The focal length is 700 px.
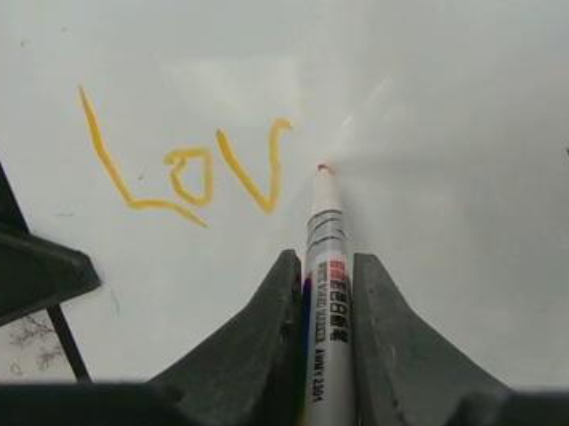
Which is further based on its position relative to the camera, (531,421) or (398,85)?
(398,85)

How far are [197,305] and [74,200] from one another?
0.184 feet

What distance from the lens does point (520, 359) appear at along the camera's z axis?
24.1 cm

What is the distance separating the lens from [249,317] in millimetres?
108

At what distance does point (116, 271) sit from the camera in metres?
0.252

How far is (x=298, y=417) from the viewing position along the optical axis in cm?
9.9

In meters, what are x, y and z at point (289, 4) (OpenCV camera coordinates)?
(0.002, -0.060, 0.196)

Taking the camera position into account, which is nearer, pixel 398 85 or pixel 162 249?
pixel 398 85

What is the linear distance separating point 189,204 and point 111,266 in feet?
0.135

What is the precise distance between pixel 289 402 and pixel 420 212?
0.445ft

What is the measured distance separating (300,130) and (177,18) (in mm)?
49

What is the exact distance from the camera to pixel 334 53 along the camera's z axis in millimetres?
200

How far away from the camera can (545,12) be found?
18.3 centimetres

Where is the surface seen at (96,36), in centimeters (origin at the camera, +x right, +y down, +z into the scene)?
(-5.6, -5.4, 21.3)

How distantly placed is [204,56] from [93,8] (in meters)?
0.036

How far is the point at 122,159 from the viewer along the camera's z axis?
23.1cm

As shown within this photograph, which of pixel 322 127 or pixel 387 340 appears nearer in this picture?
pixel 387 340

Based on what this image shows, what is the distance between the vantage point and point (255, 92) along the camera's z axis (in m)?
0.211

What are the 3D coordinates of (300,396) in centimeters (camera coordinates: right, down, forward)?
(0.3, 2.7, 10.3)

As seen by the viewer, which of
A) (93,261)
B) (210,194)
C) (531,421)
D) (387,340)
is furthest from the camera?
(93,261)

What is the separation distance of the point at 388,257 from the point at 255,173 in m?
0.052

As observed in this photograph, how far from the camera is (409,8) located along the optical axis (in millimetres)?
190

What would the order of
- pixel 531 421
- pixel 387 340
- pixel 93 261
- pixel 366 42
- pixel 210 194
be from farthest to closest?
pixel 93 261 → pixel 210 194 → pixel 366 42 → pixel 387 340 → pixel 531 421
